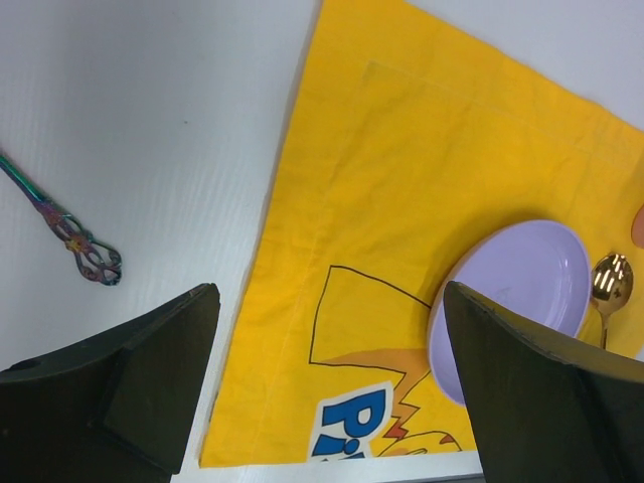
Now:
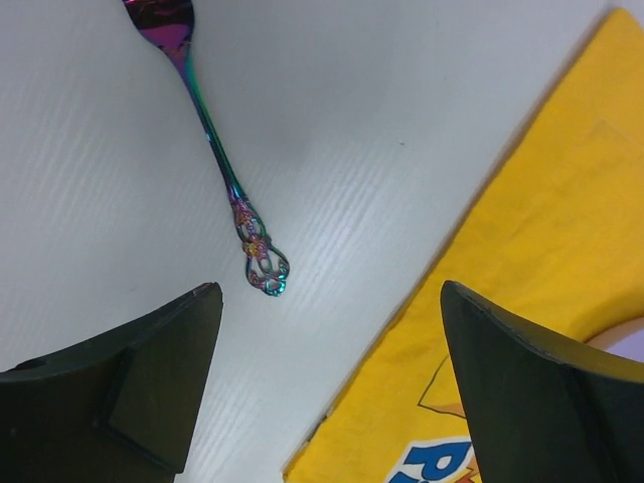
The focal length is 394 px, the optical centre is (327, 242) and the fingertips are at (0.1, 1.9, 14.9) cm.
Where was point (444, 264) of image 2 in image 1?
[270, 221]
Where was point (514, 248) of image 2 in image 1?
[338, 192]
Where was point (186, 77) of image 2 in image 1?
out of view
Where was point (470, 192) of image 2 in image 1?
[273, 151]
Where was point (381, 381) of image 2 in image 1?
[258, 346]
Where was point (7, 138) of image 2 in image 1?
out of view
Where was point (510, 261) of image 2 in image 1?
[339, 205]
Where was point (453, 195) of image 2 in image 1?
[254, 157]
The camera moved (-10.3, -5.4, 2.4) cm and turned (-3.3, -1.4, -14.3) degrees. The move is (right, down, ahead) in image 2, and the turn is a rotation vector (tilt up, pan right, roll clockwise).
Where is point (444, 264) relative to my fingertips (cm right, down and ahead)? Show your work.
Match in image 1: (270, 221)
Lens distortion: small
Without the rotation = (270, 221) rotated by (3.3, 1.4, 14.3) degrees = (289, 186)
Disparity in x = 289 - 444 = -155 px
Pixels from centre = 289 - 327 = -38 px
Depth = (focal length * move right - pixels from centre * move ahead) / disparity = (394 * (-10.3) - (-38) * 2.4) / (-155) = (-4058.2 - (-91.2)) / (-155) = -3967 / (-155) = 25.6 cm
Right of the camera = (x - centre x) * depth / focal length = (444 - 327) * 25.6 / 394 = 7.6 cm
Down from the camera = (y - centre y) * depth / focal length = (264 - 242) * 25.6 / 394 = 1.4 cm
Offset = (right, down, depth) - fingertips = (7.6, 1.4, 25.6) - (0.1, 1.9, 14.9) = (7.5, -0.5, 10.7) cm
Between the fingers? no
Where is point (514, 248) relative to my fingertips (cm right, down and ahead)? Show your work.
Match in image 1: (338, 192)
Lens distortion: small
Without the rotation = (338, 192) rotated by (3.3, 1.4, 14.3) degrees = (363, 174)
Disparity in x = 363 - 514 = -151 px
Pixels from centre = 363 - 327 = 36 px
Depth = (focal length * move right - pixels from centre * move ahead) / disparity = (394 * (-10.3) - 36 * 2.4) / (-151) = (-4058.2 - 86.4) / (-151) = -4144.6 / (-151) = 27.4 cm
Right of the camera = (x - centre x) * depth / focal length = (514 - 327) * 27.4 / 394 = 13.0 cm
Down from the camera = (y - centre y) * depth / focal length = (248 - 242) * 27.4 / 394 = 0.4 cm
Offset = (right, down, depth) - fingertips = (13.0, 0.4, 27.4) - (0.1, 1.9, 14.9) = (12.9, -1.5, 12.5) cm
Between the fingers? no
